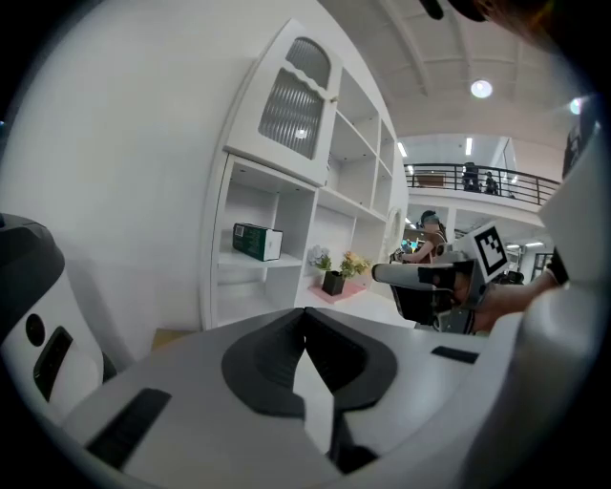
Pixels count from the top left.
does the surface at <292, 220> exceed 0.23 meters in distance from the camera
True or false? true
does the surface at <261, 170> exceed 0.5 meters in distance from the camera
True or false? false
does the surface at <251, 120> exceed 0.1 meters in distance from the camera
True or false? true
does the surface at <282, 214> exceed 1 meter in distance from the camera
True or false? false
